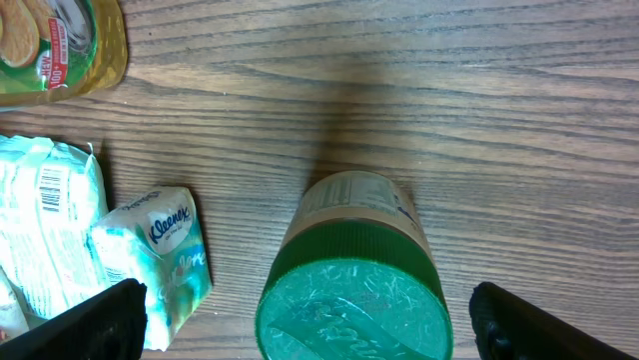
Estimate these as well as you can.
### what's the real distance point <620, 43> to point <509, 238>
around 10.1 centimeters

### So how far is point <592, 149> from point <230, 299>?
around 22.1 centimeters

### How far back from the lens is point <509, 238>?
around 17.6 centimeters

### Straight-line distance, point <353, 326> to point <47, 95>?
around 15.3 centimeters

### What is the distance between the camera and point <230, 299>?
around 21.5 centimeters

